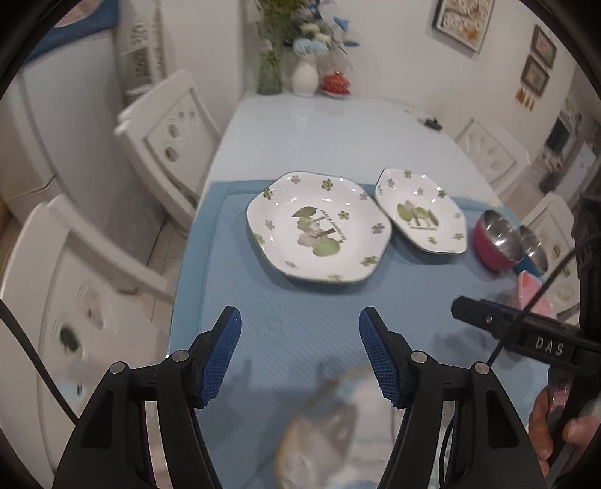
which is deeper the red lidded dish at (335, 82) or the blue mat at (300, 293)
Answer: the red lidded dish
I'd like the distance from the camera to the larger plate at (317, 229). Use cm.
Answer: around 31.4 cm
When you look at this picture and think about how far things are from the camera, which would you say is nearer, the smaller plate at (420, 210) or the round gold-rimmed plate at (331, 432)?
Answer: the round gold-rimmed plate
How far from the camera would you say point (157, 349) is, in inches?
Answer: around 11.4 in
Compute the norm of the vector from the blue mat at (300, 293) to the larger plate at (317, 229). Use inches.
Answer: around 3.8 in
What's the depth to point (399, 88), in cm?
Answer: around 70.3 cm
